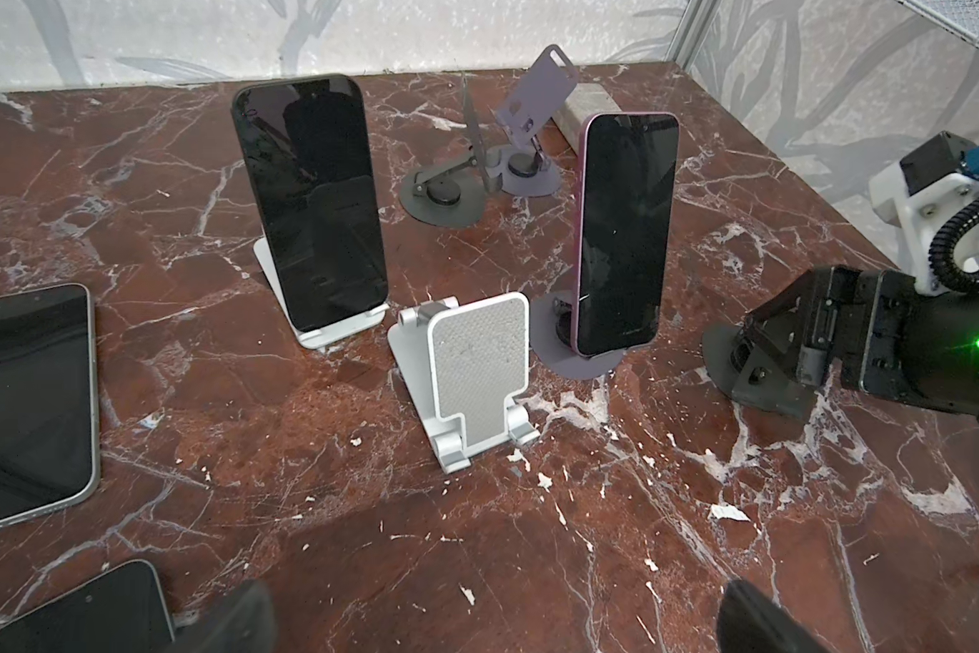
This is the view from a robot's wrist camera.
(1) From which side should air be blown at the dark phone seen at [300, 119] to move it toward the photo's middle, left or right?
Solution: Left
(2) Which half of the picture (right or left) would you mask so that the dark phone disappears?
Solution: Left
